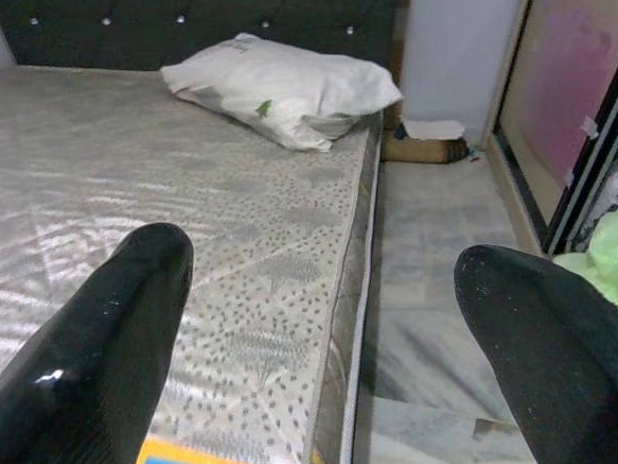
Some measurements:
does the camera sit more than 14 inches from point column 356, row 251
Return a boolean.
True
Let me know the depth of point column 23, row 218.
About 77.8 centimeters.
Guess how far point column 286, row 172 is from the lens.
About 90.8 centimeters.
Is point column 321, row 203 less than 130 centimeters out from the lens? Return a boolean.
True
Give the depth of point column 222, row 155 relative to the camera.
About 97.3 centimeters.
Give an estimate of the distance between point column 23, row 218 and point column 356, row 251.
About 60.6 centimeters.
